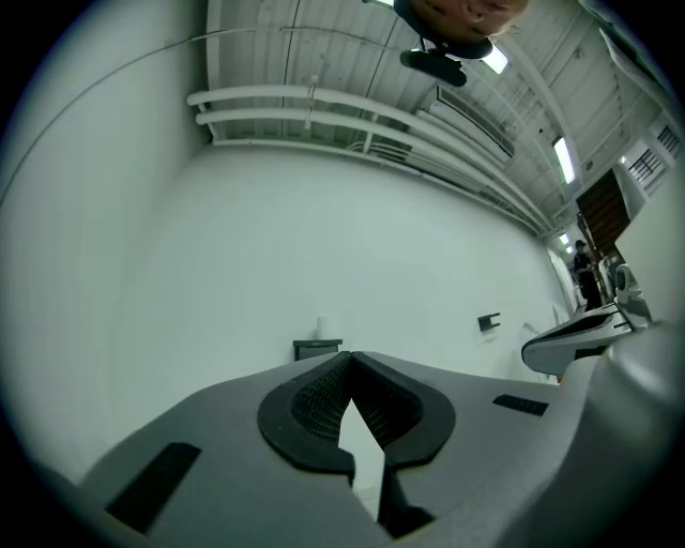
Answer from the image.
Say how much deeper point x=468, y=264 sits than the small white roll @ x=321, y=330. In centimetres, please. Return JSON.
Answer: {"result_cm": 44.4}
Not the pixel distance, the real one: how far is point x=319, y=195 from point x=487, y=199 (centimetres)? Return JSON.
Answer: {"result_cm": 215.9}
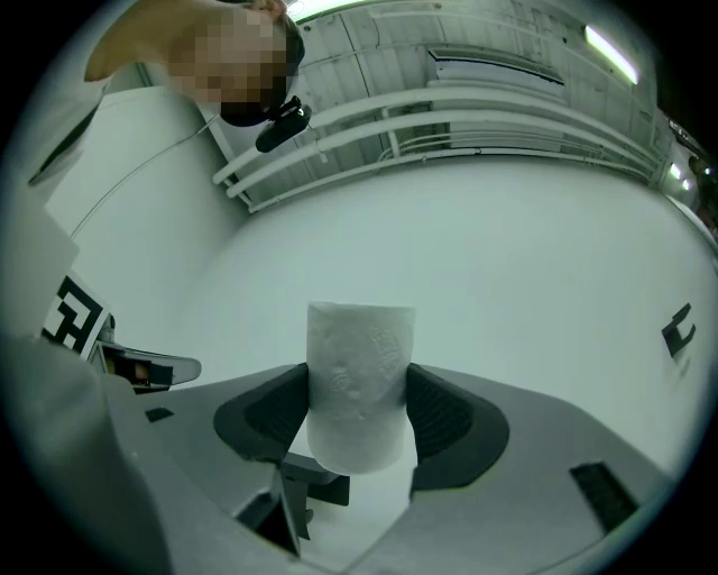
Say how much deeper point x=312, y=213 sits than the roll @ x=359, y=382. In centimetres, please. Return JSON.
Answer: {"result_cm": 79.5}
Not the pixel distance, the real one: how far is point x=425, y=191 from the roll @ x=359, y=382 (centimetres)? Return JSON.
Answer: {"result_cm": 84.4}
